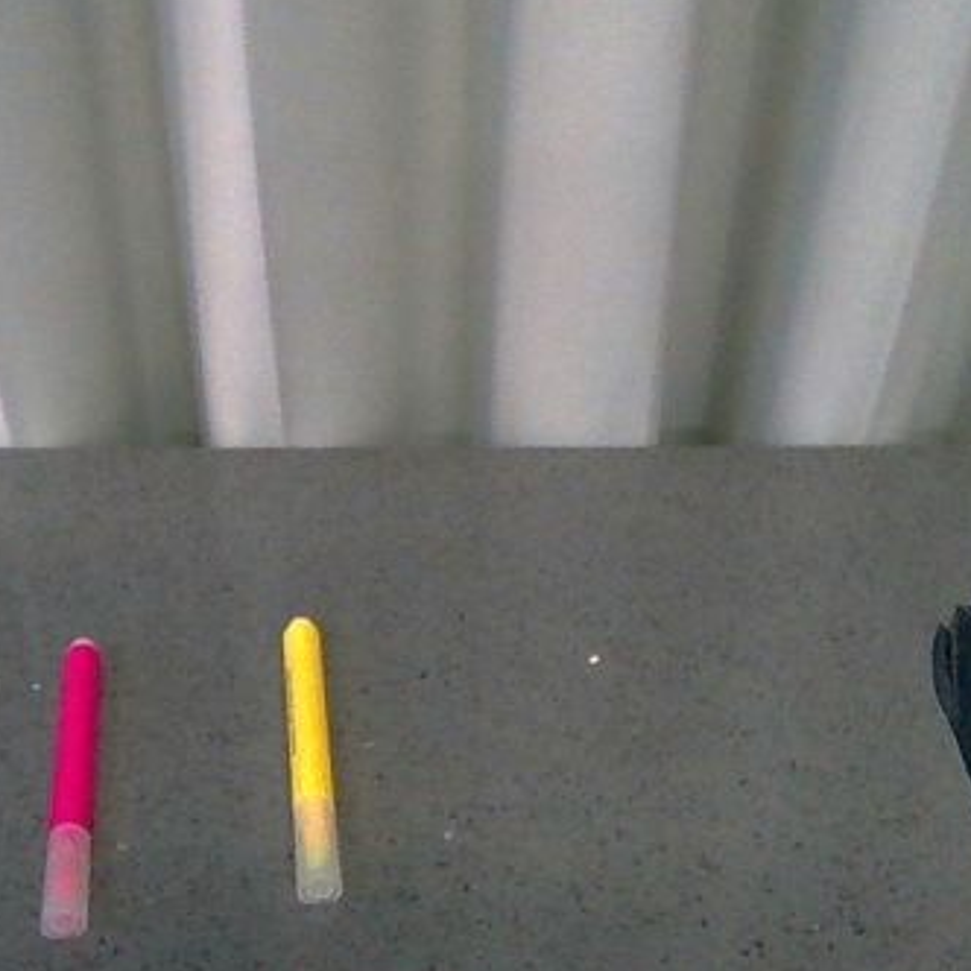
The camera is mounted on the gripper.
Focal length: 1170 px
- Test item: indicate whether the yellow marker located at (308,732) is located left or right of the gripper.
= left
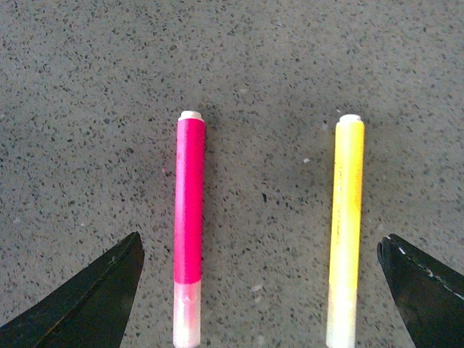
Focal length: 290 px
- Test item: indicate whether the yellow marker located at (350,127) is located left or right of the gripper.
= right
